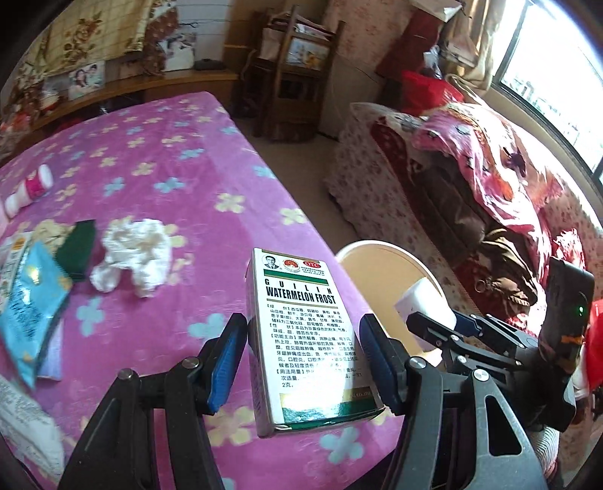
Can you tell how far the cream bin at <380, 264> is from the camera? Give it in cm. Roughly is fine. 46 centimetres
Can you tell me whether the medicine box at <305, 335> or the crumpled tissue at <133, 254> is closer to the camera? The medicine box
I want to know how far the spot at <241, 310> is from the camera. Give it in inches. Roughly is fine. 8 inches
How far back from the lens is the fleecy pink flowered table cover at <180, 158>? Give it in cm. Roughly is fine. 31 centimetres
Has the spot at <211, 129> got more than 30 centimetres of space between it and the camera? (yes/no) Yes
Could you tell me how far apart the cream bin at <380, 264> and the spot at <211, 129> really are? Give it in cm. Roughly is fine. 45 centimetres
